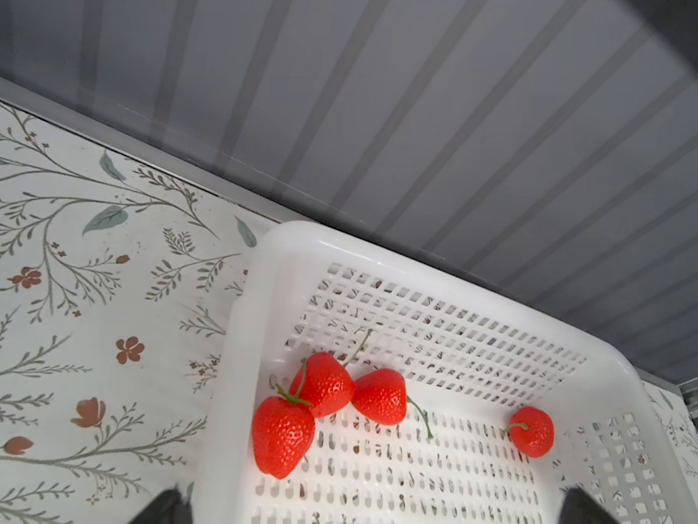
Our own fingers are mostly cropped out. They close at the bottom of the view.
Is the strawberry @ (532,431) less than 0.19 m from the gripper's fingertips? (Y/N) N.
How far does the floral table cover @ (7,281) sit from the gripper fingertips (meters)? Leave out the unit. 0.265
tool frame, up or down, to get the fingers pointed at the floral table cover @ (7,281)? down
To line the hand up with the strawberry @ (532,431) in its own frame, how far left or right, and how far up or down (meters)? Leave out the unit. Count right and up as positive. (0.145, -0.203)
